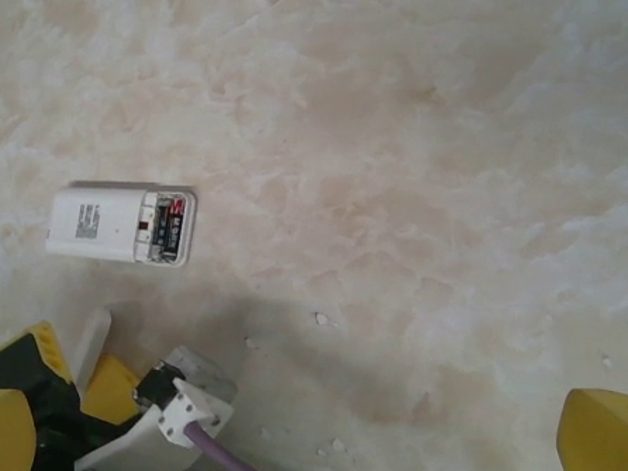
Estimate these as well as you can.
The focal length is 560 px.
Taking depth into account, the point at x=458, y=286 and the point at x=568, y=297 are 5.6 centimetres apart.
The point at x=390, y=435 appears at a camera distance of 31.6 centimetres.
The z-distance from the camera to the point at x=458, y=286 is 31.7 centimetres.
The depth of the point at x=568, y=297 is 29.4 centimetres.
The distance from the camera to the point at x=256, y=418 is 34.8 centimetres.
